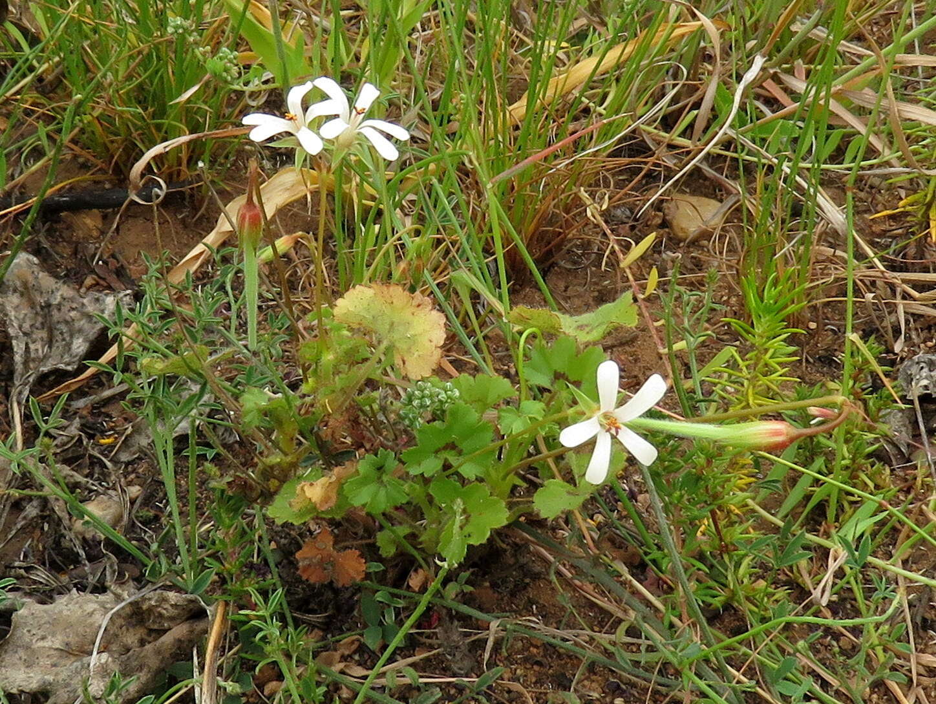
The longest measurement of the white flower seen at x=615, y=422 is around 1 in.
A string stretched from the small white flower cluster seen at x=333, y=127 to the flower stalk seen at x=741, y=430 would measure 4 in.
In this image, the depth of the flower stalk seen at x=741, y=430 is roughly 11 in.
